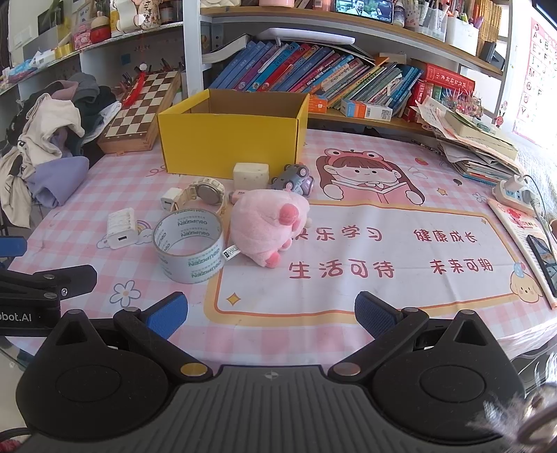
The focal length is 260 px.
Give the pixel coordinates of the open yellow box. x=231, y=139
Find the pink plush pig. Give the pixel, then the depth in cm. x=268, y=227, 27 cm
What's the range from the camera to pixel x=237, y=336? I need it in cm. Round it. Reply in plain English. Roughly 23 cm from the viewpoint.
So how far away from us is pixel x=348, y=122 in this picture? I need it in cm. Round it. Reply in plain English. About 65 cm.
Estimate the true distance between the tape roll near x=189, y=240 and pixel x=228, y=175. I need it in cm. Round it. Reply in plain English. I get 15 cm.
